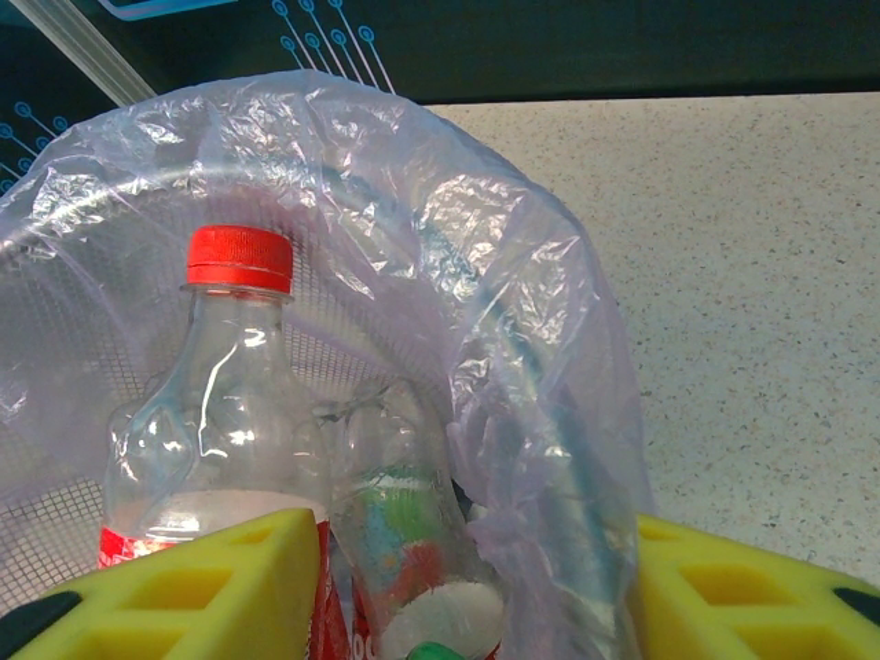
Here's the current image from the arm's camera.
(1) Which way, and how far, should the hand shift sideways to be centered on the lavender bag at pixel (535, 288)?
Solution: I'd say 1.3 cm to the right.
(2) how far till the fingertips are even with the lavender bag at pixel (535, 288)
Solution: Approx. 1.1 cm.
